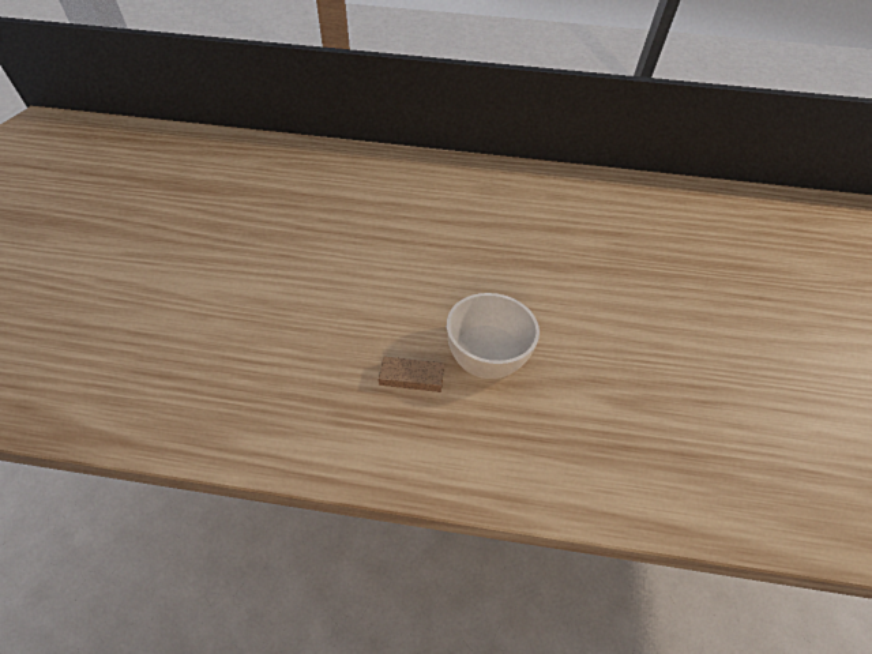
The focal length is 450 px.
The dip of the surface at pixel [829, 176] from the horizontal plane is 90°.
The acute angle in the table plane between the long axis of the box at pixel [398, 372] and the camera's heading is 86°.
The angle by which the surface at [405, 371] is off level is 0°.
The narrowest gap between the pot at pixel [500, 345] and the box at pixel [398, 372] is 14 mm.
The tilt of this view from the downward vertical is 41°.
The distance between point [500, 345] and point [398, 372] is 132 mm.
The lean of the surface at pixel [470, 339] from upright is 90°.
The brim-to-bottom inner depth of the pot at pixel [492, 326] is 43 mm.
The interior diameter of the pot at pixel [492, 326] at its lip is 97 mm.
